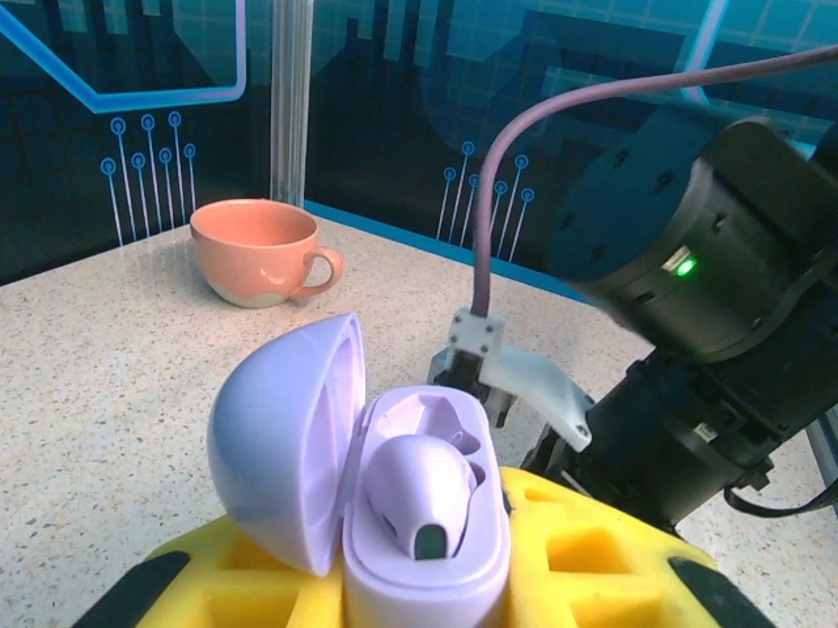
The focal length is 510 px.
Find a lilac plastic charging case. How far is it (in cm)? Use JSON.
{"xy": [292, 441], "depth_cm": 5.3}
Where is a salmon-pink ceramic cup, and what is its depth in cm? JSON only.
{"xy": [257, 247], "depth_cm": 43.4}
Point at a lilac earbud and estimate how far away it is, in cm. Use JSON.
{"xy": [420, 483], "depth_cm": 5.7}
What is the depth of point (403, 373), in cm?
44.2
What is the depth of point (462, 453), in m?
0.08
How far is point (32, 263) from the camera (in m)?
0.49
